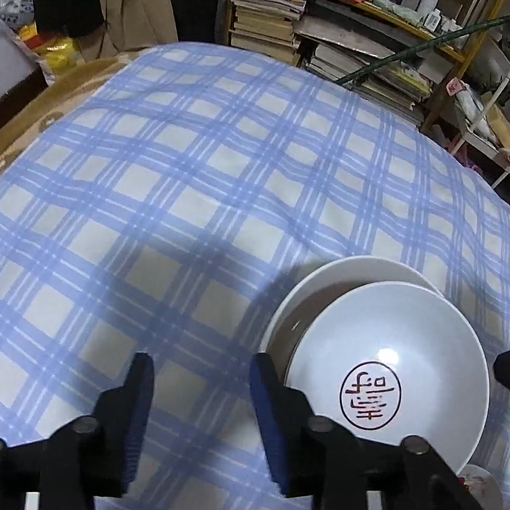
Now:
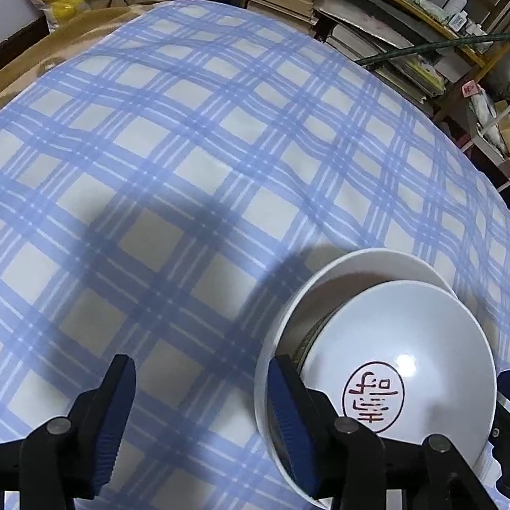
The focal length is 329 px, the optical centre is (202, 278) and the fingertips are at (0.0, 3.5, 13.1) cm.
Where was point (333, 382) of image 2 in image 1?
[327, 383]
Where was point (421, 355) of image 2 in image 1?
[412, 353]
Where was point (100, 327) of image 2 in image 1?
[113, 353]
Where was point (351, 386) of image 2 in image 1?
[347, 386]
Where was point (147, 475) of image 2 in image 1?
[163, 484]
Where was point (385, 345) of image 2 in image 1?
[376, 345]
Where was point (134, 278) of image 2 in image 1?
[140, 308]
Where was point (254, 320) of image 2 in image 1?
[251, 335]
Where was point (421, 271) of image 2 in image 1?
[398, 272]
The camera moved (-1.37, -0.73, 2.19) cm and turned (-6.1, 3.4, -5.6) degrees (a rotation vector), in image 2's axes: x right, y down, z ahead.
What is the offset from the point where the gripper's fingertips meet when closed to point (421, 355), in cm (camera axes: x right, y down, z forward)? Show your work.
Same point in image 1: (412, 353)
Lens distortion: too large to triangulate
Depth by eye ≈ 14.5 cm
Right of the camera ≈ 11.8 cm
Down from the camera ≈ 4.2 cm
From the fingertips = (right, down, depth) − fingertips = (11.8, 4.2, 14.5) − (0.0, 3.5, 13.1) = (11.8, 0.7, 1.4) cm
Between the fingers? no
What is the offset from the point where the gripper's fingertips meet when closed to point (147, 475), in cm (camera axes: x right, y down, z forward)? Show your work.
Same point in image 1: (163, 484)
Lens distortion: large, but it mostly cancels out here
Corrected for the turn = (163, 484) rotated by (6.1, -3.4, 5.6) degrees = (128, 435)
Parallax in y = 435 − 475 = -40 px
Pixels from centre = 435 − 278 = 157 px
Depth = (focal length × move down − pixels from centre × move ahead) / parallax = (329 × (-0.73) − 157 × 2.19) / (-40) = (-240.17 − 343.83) / (-40) = -584 / (-40) = 14.6 cm
Right of the camera ≈ -2.9 cm
Down from the camera ≈ 10.2 cm
From the fingertips = (right, down, depth) − fingertips = (-2.9, 10.2, 14.6) − (0.0, 3.5, 13.1) = (-2.9, 6.7, 1.5) cm
Between the fingers? no
